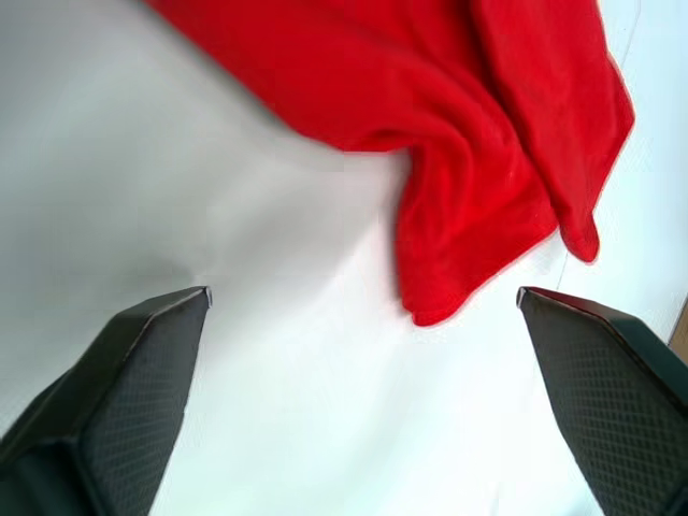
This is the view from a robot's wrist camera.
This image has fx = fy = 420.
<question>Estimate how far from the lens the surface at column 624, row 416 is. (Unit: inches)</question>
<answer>2.6 inches</answer>
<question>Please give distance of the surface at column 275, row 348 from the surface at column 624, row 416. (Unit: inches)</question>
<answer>3.6 inches</answer>
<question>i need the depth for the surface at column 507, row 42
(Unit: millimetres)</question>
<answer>139 millimetres</answer>
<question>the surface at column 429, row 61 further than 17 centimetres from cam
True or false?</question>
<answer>False</answer>
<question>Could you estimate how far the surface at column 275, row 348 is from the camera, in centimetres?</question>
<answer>13.0 centimetres</answer>
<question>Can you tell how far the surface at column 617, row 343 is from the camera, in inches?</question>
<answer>2.6 inches</answer>
